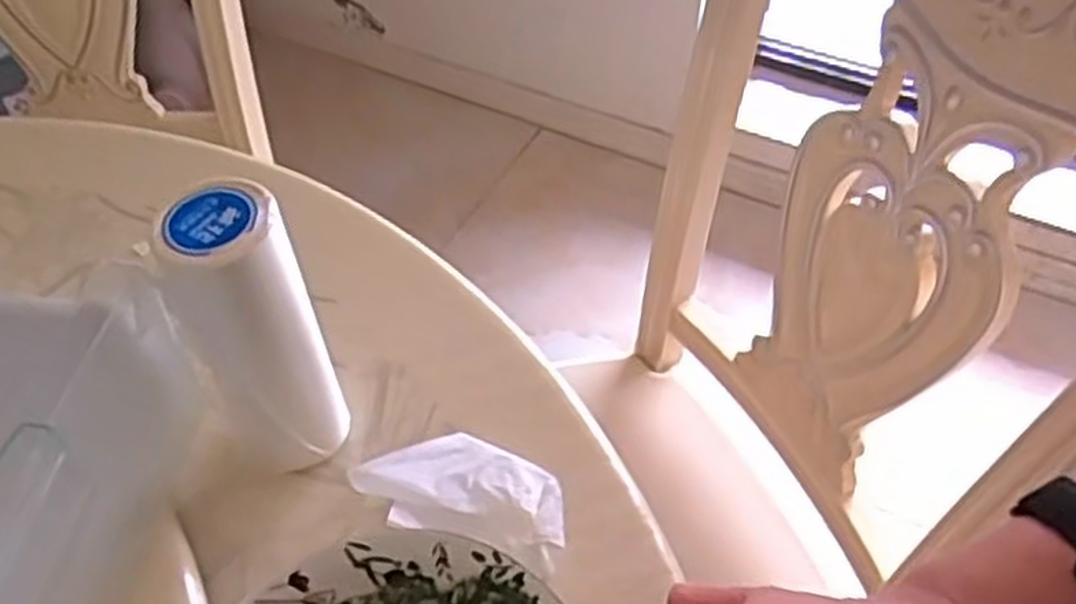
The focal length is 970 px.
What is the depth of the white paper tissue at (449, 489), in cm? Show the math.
Opposite edges: (348, 472), (562, 502)
True size ≈ 13.5 cm
Size in pixels = sqrt((562 - 348)^2 + (502 - 472)^2) = 216 px
Distance from the camera = focal length * true size / size in pixels = 970 * 13.5 / 216 = 60.6 cm
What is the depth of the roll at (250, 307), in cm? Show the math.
Opposite edges: (198, 186), (296, 471)
True size ≈ 17.8 cm
Size in pixels = sqrt((296 - 198)^2 + (471 - 186)^2) = 301 px
Distance from the camera = focal length * true size / size in pixels = 970 * 17.8 / 301 = 57.4 cm
